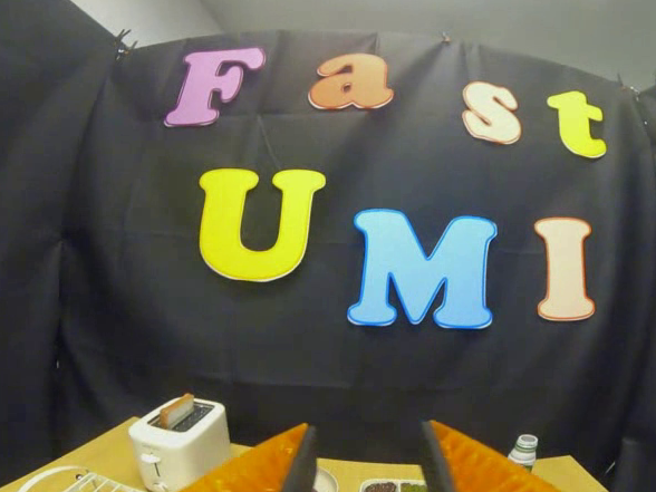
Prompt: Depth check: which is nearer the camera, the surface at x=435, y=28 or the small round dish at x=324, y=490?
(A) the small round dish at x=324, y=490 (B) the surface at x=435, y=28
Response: (A) the small round dish at x=324, y=490

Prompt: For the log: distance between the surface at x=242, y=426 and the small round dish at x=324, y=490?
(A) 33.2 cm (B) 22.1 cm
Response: (A) 33.2 cm

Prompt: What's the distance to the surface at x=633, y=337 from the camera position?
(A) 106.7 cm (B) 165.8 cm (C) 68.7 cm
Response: (C) 68.7 cm

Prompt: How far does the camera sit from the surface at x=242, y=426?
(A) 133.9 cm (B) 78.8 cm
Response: (B) 78.8 cm

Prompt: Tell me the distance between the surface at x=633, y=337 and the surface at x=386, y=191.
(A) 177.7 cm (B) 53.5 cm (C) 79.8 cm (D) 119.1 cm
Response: (C) 79.8 cm

